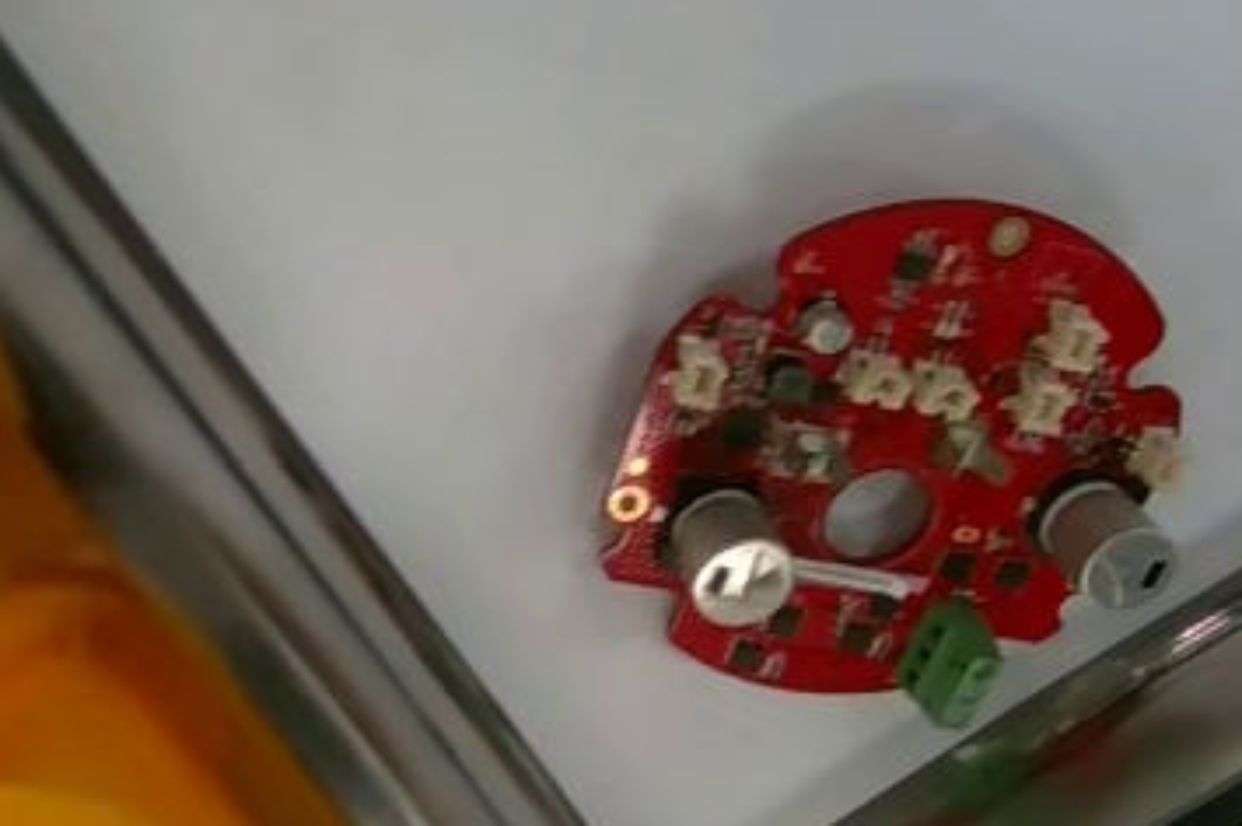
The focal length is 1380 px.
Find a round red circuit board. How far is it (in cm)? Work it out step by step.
Position in the image: (988, 365)
Edge pixels: (724, 671), (1051, 221)
Span in the image = √((1051 - 724)² + (671 - 221)²) = 556 px
Real span ≈ 9.0 cm
Distance = focal length · real span / span in the image = 1380 · 9.0 / 556 = 22.3 cm
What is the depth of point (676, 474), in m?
0.215
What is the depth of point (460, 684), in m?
0.230
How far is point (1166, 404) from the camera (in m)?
0.221
